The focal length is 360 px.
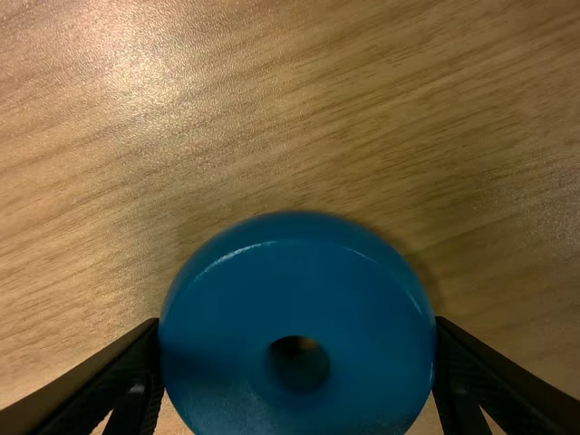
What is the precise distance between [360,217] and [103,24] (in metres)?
0.076

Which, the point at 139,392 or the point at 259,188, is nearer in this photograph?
the point at 139,392

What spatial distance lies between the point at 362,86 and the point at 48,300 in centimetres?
10.2

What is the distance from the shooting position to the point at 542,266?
3.65 inches

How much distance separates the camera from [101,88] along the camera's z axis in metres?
0.085

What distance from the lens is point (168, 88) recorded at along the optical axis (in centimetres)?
8.4

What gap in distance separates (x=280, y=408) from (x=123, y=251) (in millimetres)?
57

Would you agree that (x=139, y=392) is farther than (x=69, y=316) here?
No

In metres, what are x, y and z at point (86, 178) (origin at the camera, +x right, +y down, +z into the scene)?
(-0.053, -0.010, 0.090)

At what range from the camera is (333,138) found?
8.6 cm

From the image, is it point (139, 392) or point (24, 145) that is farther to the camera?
point (24, 145)

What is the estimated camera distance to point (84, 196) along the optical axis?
0.091m

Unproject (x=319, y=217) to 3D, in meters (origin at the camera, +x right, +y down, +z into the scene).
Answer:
(0.006, 0.000, 0.082)

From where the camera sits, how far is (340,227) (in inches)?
3.13

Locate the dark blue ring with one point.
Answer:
(299, 282)

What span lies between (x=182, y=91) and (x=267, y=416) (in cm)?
8.0

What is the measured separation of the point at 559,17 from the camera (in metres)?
0.079

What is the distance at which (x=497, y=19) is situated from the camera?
79 mm
